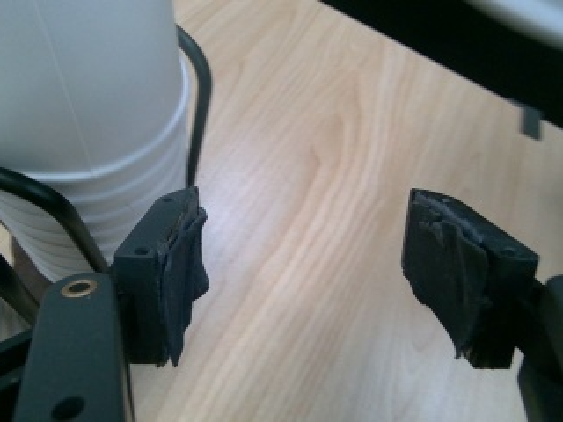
Comparing the point at (57,67) and the point at (166,48), the smaller distance from the camera belongs to the point at (57,67).
Of the two, the point at (145,229) and the point at (254,341), the one nearest the camera is the point at (145,229).
The range from the camera to the point at (2,74) is eighty-six millimetres.
The point at (424,294) sits ninety-nine millimetres from the camera.
The distance between the lens and the point at (442,343) is two hundred fifty-five millimetres.
As the crow flies, the point at (442,343) to the point at (2,74) is two hundred sixty-nine millimetres.
The Euclidean distance from the point at (145,229) to the point at (254,341) measures one hundred sixty-six millimetres.
The point at (424,294) lies at a distance from the point at (166,48) of about one hundred millimetres.
